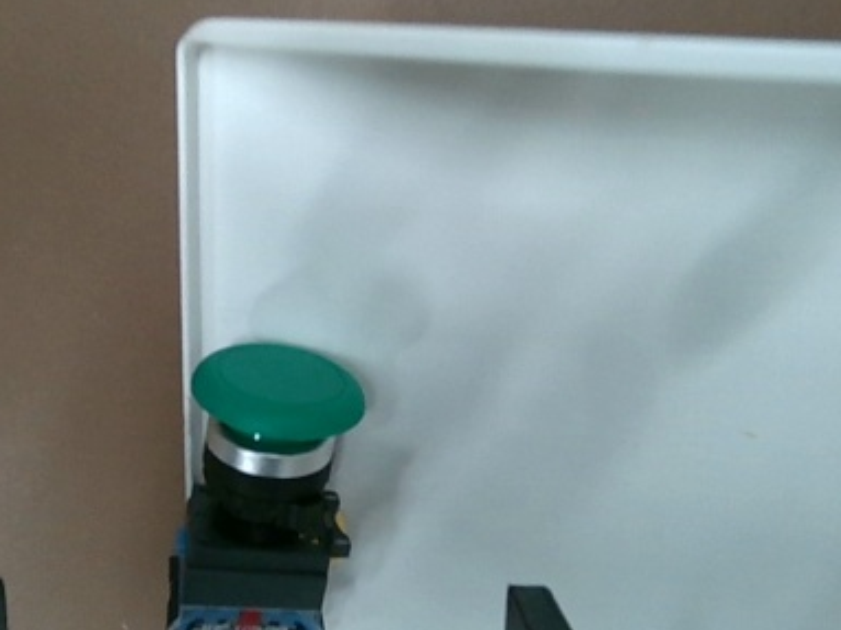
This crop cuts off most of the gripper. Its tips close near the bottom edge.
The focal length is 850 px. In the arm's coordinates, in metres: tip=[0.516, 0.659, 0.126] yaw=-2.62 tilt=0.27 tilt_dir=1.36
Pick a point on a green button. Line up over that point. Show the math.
Green button: at (262, 505)
Where the gripper would land: (287, 540)
Offset right in the image ≈ -0.005 m
Offset up in the image ≈ 0.009 m
Image right, in the arm's axes = (cos(yaw), sin(yaw)) = (cos(-2.62), sin(-2.62)) = (-0.867, -0.498)
Image up, in the arm's axes = (-sin(yaw), cos(yaw)) = (0.498, -0.867)
Move = offset right × image right + offset up × image up = -0.005 × (-0.867, -0.498) + 0.009 × (0.498, -0.867) = (0.009, -0.005) m
Goal = tip + move = (0.516, 0.659) + (0.009, -0.005) = (0.525, 0.654) m
Length of the move = √(0.009² + (-0.005)²) = 0.010 m
Lined up before the move (within 0.02 m)? 0.010 < 0.02, so yes
